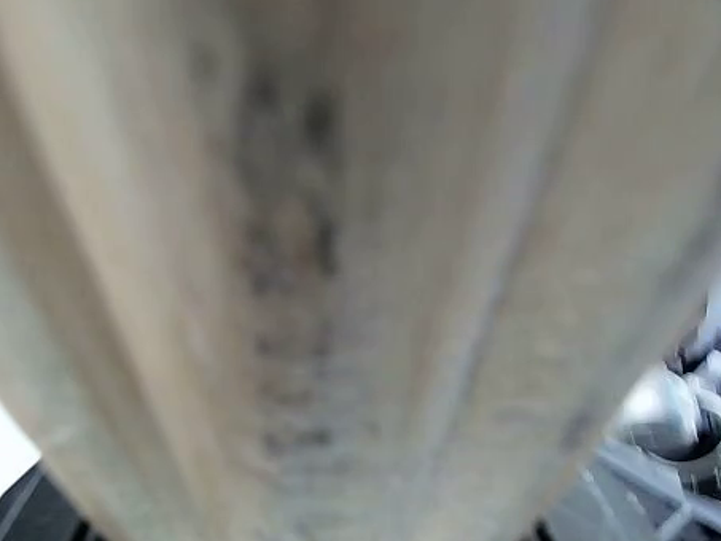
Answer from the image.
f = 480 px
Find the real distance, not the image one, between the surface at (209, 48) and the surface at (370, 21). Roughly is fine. My estimate is 9 millimeters.
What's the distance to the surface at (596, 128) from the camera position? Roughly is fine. Somewhere near 32 millimeters.
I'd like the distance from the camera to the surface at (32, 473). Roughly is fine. I'd estimate 58 millimeters.
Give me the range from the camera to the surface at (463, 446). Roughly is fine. Depth: 45 millimeters.
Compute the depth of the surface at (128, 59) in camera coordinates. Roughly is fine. 28 millimeters from the camera.
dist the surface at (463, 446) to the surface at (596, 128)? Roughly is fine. Close to 29 millimeters.
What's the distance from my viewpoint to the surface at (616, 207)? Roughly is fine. The depth is 35 millimeters.
